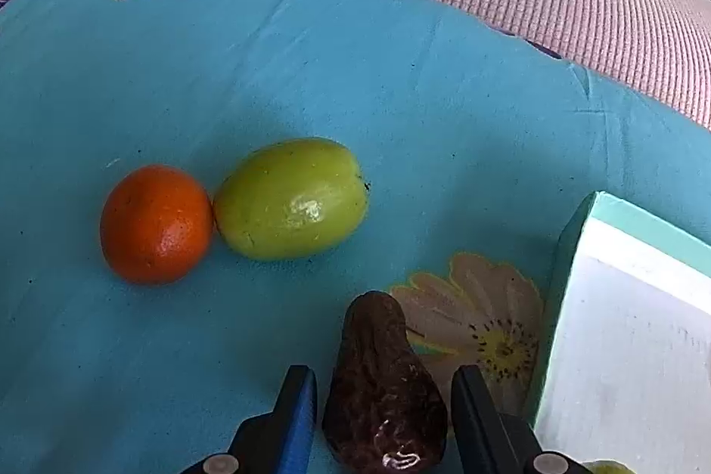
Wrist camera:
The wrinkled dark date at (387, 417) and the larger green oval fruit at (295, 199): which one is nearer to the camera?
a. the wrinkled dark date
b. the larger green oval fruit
a. the wrinkled dark date
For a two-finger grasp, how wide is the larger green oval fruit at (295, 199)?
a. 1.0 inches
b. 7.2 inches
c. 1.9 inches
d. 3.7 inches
c. 1.9 inches
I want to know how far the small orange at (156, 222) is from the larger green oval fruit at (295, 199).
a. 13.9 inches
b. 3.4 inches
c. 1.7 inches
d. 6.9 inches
c. 1.7 inches
